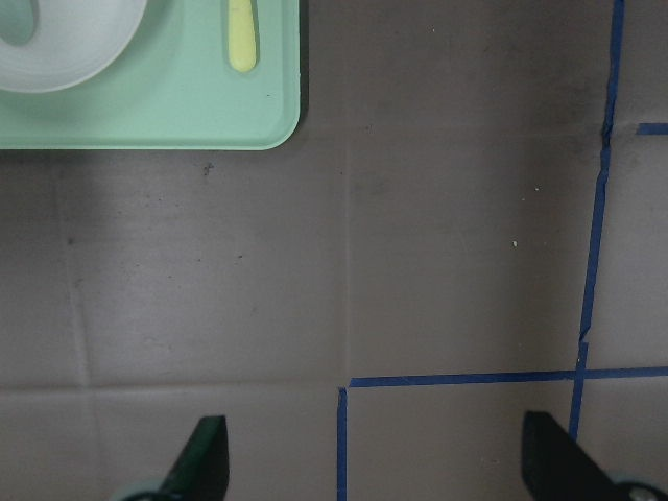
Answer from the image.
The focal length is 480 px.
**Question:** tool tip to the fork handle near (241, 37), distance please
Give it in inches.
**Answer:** 13.5

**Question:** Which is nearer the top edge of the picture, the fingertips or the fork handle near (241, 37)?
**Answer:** the fork handle near (241, 37)

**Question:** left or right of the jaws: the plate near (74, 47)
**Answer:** left

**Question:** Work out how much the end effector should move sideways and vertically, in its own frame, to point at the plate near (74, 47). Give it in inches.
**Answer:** 8.9 left, then 7.9 up

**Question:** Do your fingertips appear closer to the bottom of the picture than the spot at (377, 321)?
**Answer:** yes

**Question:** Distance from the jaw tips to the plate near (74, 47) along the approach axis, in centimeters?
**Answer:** 25.2

